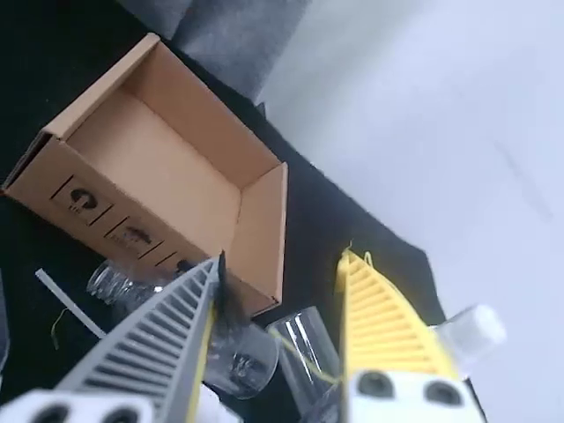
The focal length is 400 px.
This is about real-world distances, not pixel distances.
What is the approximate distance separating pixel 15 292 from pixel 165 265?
2.76 inches

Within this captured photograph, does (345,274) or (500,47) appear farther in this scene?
(500,47)

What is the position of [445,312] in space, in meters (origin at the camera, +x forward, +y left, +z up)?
(0.688, -0.296, -0.181)

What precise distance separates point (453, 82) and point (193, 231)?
692 millimetres

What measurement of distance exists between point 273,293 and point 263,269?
0.086 ft

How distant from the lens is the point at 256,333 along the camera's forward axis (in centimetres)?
25.5

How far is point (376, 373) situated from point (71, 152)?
167 mm

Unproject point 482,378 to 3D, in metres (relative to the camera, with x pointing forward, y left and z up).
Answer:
(0.626, -0.328, -0.268)

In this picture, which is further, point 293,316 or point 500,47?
point 500,47

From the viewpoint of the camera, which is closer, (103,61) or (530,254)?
(103,61)

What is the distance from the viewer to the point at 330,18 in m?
1.171

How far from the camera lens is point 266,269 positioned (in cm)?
27.9

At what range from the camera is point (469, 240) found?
2.263ft

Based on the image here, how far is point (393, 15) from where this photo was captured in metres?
0.970

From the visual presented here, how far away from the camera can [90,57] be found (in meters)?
0.316

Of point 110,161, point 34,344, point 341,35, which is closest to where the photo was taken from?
point 34,344

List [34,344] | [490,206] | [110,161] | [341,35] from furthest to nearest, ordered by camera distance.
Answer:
[341,35], [490,206], [110,161], [34,344]

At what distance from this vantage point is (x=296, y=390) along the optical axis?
0.929 ft

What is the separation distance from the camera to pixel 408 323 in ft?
0.315

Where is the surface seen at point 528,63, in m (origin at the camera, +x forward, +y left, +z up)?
(0.689, -0.440, 0.245)

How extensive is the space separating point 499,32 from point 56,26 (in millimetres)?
757

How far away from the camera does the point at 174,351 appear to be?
3.53 inches

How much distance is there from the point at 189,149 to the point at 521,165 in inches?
22.31
